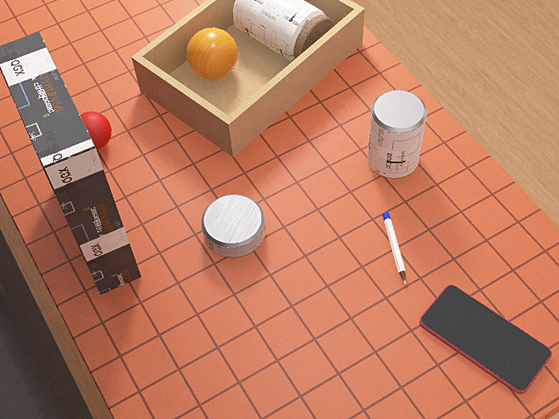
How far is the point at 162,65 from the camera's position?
127.3 cm

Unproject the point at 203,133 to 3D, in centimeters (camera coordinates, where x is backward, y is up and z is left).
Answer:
(-122.2, 11.3, 11.1)

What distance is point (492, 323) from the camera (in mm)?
1036

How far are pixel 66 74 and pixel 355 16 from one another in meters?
0.46

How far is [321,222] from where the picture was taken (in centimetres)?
113.9

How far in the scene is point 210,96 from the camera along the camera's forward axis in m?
1.27

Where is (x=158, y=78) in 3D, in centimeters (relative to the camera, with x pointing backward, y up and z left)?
(-120.8, 19.0, 17.6)

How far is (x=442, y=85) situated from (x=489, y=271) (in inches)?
51.48

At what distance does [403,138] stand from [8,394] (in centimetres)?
63.5

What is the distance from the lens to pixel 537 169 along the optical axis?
2138 millimetres

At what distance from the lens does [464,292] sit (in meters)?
1.06

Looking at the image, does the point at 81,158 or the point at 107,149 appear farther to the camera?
the point at 107,149

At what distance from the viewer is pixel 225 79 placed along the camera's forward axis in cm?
128.9

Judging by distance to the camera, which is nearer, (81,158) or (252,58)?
(81,158)

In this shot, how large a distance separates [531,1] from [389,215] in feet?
5.29

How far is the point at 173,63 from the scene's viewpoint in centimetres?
129.3
